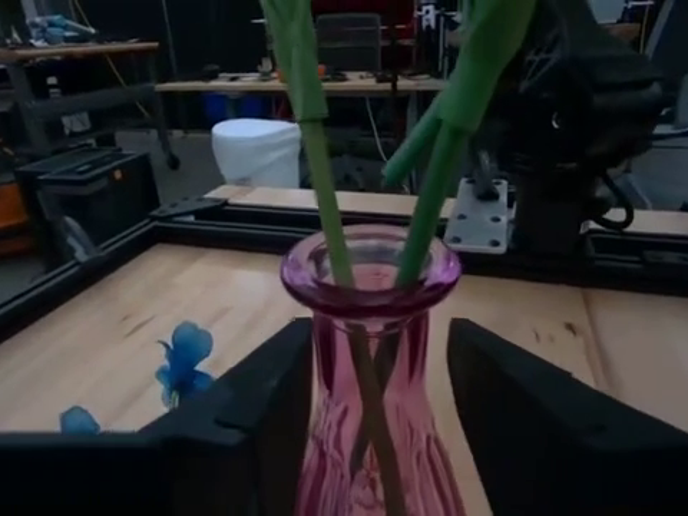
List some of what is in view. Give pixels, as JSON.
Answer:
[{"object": "pink glass vase", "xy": [370, 387]}]

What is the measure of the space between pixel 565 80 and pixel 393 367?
28.1cm

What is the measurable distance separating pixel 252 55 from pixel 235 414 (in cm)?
394.3

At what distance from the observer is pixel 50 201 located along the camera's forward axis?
194.6cm

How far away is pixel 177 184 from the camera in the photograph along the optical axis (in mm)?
3129

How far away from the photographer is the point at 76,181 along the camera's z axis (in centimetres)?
186.8

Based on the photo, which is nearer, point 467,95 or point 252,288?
point 467,95

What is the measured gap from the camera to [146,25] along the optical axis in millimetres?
3836

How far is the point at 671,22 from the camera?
2.064m

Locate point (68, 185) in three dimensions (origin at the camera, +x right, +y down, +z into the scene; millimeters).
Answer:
(-1125, -295, 1880)

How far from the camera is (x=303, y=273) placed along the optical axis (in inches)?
3.68

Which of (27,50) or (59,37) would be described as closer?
(27,50)

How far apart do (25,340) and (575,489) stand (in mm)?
366

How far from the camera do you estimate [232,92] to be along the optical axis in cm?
262.4

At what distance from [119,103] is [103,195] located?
1.710 metres

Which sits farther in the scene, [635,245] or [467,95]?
[635,245]

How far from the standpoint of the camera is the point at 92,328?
0.331 meters

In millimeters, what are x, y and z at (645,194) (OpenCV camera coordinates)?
(1713, -362, 2617)
